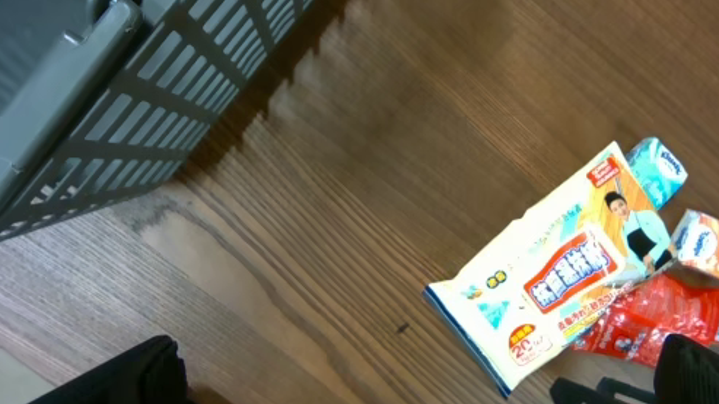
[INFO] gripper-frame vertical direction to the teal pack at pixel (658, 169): down
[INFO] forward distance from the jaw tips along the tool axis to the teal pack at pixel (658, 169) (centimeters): 33.7
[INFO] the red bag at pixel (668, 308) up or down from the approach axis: down
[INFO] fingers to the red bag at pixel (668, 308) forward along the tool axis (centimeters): 27.7
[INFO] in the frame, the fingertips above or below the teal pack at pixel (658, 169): below
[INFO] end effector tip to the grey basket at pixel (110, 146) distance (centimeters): 21.5
